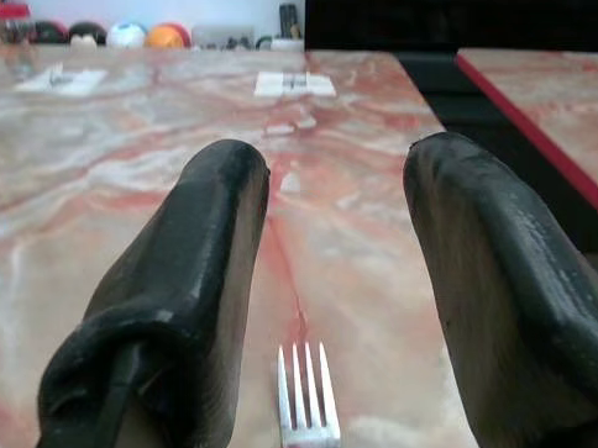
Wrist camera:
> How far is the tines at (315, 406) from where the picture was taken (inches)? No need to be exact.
8
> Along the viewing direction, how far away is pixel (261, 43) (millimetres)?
1311
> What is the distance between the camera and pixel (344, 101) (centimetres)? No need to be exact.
59
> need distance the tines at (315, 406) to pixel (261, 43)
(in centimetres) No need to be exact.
124
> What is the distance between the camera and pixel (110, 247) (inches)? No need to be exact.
13
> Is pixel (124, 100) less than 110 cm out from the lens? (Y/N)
Y
